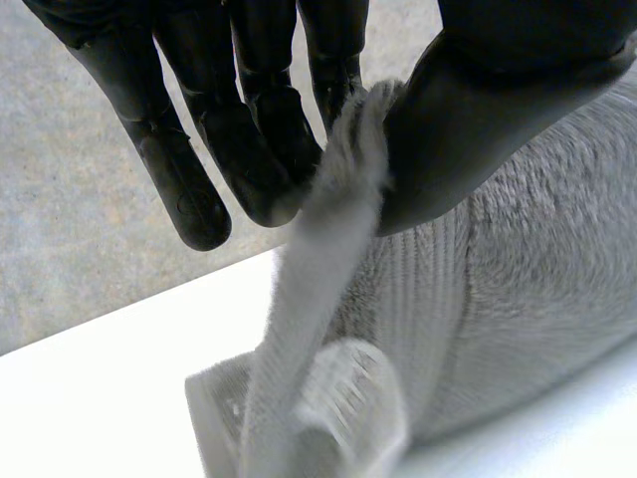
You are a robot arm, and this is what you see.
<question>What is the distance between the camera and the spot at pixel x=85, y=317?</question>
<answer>60.2 centimeters</answer>
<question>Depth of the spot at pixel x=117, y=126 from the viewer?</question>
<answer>58.3 centimeters</answer>
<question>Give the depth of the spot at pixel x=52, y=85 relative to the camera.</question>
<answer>53.7 centimeters</answer>
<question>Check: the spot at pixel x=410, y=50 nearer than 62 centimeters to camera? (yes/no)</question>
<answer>No</answer>
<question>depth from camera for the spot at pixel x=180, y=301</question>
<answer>58.9 centimeters</answer>
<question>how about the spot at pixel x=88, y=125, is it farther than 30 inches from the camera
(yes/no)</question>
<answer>No</answer>
